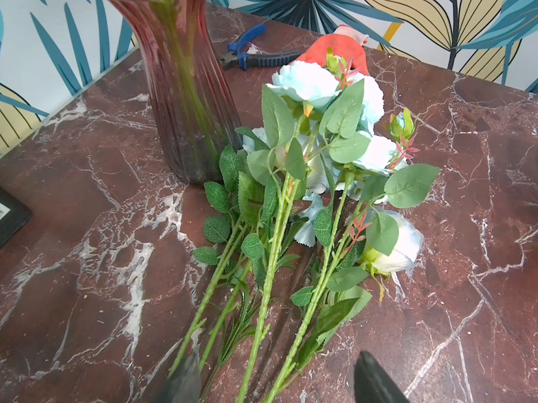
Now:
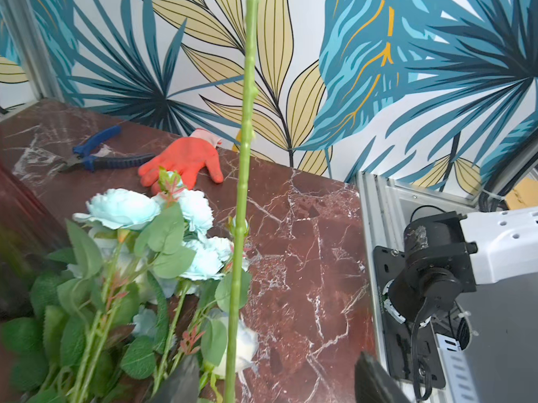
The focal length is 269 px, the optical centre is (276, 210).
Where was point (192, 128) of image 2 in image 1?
[334, 26]
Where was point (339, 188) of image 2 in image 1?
[520, 98]
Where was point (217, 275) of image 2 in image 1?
[385, 170]
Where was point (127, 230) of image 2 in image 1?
[312, 105]
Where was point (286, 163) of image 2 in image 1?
[445, 66]
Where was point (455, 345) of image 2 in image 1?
out of view
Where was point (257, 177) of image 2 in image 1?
[410, 81]
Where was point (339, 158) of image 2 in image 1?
[526, 58]
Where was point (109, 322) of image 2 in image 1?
[293, 192]
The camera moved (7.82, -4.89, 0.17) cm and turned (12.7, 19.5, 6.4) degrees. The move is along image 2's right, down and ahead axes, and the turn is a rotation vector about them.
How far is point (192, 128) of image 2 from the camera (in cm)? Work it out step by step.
Same point in image 1: (334, 26)
Lens distortion: small, but non-square pixels can throw off triangulation
Depth ≈ 63.5 cm
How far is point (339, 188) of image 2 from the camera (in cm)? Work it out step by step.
Same point in image 1: (520, 98)
Lens distortion: small, but non-square pixels can throw off triangulation
Depth ≈ 59.0 cm
